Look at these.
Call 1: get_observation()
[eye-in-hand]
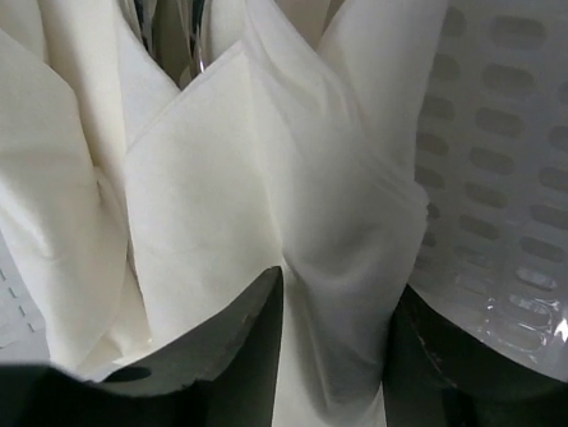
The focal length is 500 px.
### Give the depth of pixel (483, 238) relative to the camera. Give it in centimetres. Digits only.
11.2

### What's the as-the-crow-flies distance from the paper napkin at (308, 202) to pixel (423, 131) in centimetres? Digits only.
3.0

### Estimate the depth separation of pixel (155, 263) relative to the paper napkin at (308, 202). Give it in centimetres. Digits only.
4.1

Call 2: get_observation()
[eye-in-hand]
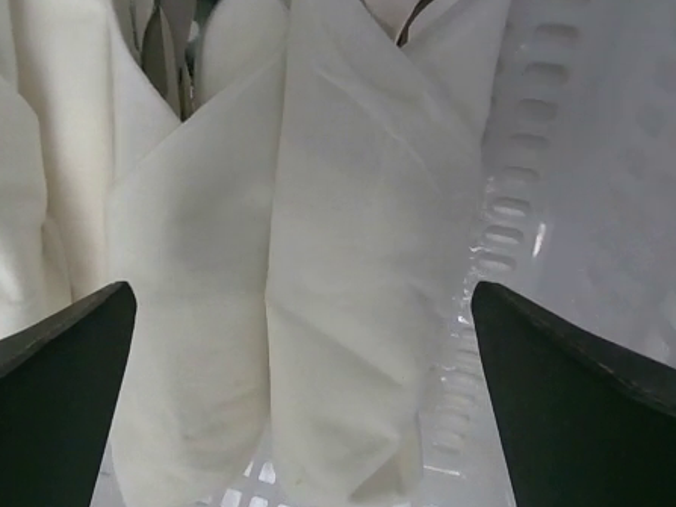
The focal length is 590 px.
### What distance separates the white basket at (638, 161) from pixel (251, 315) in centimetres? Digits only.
11.1

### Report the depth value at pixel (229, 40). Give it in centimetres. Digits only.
14.2

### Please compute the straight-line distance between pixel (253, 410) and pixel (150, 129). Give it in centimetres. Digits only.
10.0

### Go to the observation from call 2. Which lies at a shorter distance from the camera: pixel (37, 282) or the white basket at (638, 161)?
white basket at (638, 161)

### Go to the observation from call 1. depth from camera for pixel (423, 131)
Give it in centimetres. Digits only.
10.8

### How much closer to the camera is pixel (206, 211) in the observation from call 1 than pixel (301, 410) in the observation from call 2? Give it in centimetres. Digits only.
5.5

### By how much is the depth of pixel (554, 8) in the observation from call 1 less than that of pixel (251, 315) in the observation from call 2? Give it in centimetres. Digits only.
9.6

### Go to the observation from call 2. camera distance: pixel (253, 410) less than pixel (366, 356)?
no

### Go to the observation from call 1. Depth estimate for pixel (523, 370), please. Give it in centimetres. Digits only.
7.1

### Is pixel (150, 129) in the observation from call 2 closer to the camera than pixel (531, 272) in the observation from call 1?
no

